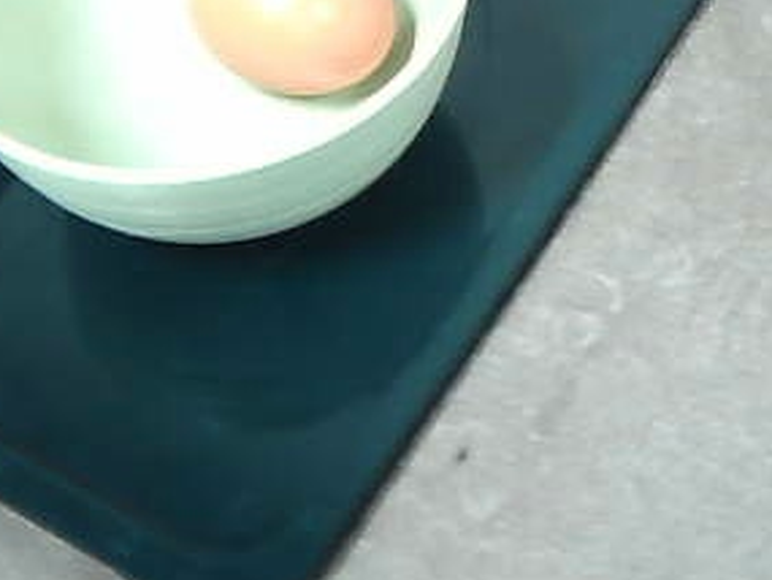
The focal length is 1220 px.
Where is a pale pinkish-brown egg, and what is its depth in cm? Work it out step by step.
Position in the image: (293, 12)
Edges: (193, 9), (396, 9)
Apparent span = 396 - 193 = 203 px
Actual span ≈ 5.5 cm
Distance from the camera = focal length * actual span / apparent span = 1220 * 5.5 / 203 = 33.1 cm
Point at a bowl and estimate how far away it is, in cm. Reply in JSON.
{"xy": [58, 47], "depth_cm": 32.6}
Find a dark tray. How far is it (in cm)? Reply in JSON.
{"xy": [196, 413], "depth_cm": 30.0}
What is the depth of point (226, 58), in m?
0.333
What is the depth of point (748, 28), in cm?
35.3
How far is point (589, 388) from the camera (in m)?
0.299
